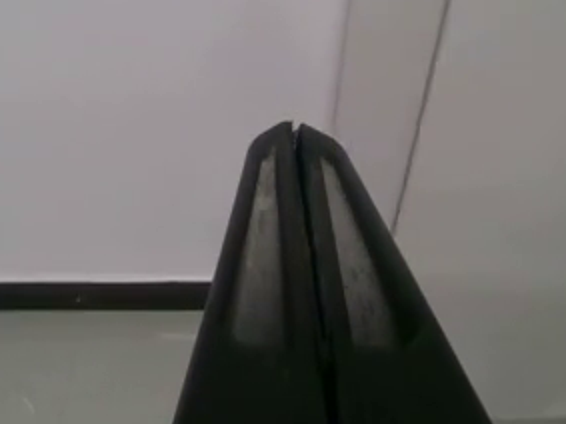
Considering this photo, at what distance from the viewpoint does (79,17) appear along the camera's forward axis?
0.720m

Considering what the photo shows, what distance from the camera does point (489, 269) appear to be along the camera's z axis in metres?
0.636

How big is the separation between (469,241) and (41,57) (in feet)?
1.709

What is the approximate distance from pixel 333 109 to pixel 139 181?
286 mm

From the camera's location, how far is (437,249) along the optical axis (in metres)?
0.606

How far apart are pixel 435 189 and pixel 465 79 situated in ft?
0.359

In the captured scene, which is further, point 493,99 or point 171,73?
point 171,73

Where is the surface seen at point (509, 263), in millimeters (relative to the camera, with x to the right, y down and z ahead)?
(210, 47, 633)

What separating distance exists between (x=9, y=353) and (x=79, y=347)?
110mm

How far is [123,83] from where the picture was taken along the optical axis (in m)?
0.787

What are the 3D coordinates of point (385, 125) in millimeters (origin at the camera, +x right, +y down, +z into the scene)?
(88, -77, 581)

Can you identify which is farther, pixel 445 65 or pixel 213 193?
pixel 213 193

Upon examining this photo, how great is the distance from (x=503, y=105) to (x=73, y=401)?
78.4cm

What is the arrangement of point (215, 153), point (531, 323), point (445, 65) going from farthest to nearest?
point (215, 153) > point (531, 323) > point (445, 65)

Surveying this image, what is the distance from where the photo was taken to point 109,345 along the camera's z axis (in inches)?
41.39

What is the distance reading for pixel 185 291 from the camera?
107.2cm

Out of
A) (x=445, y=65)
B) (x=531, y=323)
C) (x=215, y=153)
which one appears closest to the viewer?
(x=445, y=65)

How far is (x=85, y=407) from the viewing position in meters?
0.986

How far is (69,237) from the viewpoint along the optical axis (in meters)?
0.975

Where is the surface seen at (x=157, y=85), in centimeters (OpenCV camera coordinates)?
(-15.7, -15.6, 79.3)

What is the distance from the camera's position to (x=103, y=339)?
1.058 m

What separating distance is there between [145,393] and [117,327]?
0.415 feet
